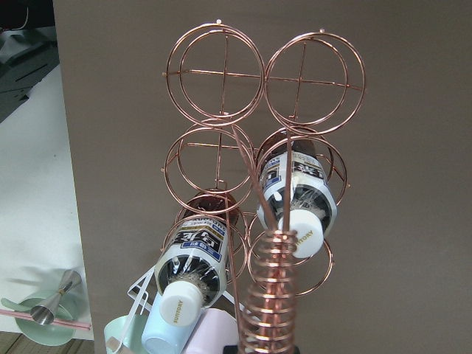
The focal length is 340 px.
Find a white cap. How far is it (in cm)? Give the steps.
Position in the image: (305, 223)
Edges: (297, 234), (322, 230)
Size in pixels = sqrt((322 - 297)^2 + (234 - 230)^2) = 25 px
Actual size: about 1.9 cm
Distance from the camera = focal length * actual size / size in pixels = 340 * 1.9 / 25 = 25.8 cm
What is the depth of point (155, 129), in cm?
52.7
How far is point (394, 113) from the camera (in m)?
0.50
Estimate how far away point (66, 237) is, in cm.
73.0
